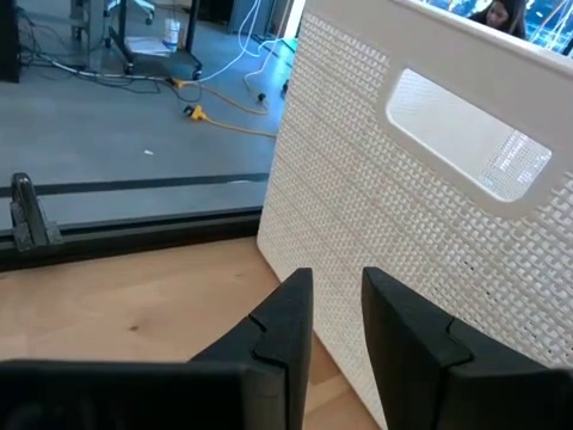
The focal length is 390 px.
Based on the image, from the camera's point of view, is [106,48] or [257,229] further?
[106,48]

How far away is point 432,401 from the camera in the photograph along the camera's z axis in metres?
0.060

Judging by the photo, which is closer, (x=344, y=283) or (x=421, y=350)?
(x=421, y=350)

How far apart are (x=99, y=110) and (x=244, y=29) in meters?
2.209

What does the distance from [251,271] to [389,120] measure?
17.3 centimetres

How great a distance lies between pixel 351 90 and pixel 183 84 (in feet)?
8.757

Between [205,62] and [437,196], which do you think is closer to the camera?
[437,196]

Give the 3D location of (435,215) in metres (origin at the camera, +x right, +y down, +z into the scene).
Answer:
(0.068, 0.000, 0.176)

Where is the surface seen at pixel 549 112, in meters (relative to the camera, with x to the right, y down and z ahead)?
(0.088, -0.034, 0.127)

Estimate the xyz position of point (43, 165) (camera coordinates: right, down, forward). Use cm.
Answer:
(-98.6, -20.1, 156.6)

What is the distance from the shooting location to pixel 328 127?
0.756ft

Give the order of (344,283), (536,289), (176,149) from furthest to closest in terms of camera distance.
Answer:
(176,149), (344,283), (536,289)

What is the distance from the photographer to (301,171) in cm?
25.9

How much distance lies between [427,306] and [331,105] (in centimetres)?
16.9

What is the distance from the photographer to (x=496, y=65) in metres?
0.140

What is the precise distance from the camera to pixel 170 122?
218.7cm

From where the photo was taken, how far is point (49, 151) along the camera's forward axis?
1.657m

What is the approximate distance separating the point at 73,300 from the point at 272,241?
14.3cm

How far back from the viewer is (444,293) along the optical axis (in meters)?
0.178

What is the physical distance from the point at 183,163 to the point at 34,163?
2.027 feet

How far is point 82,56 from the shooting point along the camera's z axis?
2.462 metres

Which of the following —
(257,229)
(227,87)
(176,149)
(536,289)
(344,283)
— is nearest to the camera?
(536,289)

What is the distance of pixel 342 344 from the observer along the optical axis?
255 mm
